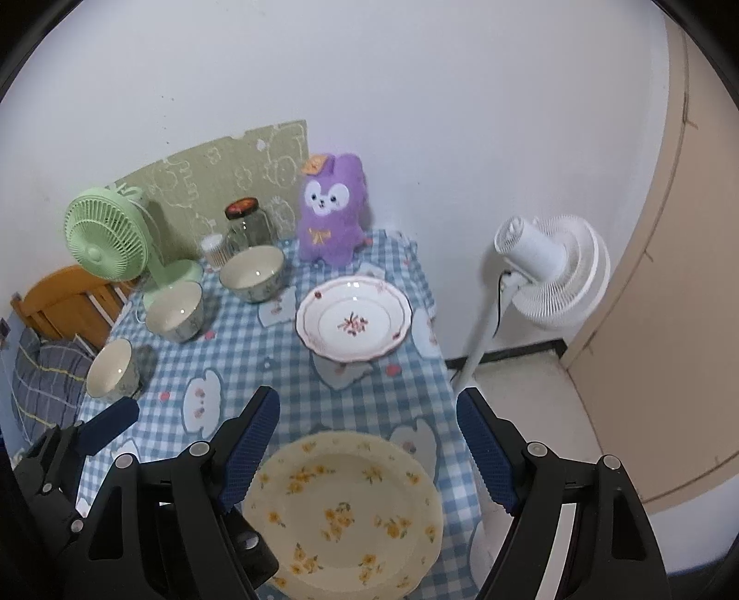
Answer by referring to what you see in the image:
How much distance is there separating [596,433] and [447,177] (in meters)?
1.24

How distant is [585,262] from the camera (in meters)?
0.46

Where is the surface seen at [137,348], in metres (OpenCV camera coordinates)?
(-0.472, 0.065, 0.440)

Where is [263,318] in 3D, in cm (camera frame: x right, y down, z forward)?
(-18.3, 0.3, 47.7)

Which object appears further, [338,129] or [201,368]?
[338,129]

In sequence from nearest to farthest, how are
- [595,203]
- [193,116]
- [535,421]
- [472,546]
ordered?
1. [472,546]
2. [193,116]
3. [595,203]
4. [535,421]

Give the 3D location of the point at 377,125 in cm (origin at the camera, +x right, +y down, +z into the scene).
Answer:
(1.9, -37.8, 46.9)

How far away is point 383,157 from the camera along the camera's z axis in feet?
1.72

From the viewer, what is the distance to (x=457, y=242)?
0.70m

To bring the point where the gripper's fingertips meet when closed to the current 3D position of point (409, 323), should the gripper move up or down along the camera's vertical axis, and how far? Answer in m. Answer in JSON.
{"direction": "up", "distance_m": 0.027}

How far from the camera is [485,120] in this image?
46.3cm

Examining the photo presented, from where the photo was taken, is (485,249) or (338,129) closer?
(338,129)

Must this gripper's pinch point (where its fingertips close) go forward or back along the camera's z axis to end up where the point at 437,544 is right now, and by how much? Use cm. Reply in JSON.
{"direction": "forward", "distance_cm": 7.9}

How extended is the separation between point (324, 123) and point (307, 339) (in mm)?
410

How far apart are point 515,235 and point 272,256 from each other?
48.3 cm

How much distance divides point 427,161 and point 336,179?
0.21m

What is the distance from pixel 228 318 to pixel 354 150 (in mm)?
411

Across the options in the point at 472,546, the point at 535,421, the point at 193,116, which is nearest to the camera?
the point at 472,546

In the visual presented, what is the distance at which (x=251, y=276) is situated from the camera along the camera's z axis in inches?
20.09

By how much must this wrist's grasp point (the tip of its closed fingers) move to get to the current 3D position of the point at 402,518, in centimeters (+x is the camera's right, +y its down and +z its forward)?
(3.6, 17.5, 11.3)

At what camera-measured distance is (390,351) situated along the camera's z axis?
1.379ft

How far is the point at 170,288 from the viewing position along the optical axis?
0.45 m

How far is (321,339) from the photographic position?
429 mm

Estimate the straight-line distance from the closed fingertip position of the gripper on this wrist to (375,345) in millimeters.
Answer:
291

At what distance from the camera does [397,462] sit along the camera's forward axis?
27.2cm

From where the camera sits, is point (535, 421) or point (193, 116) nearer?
point (193, 116)

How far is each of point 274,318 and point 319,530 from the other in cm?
34.4
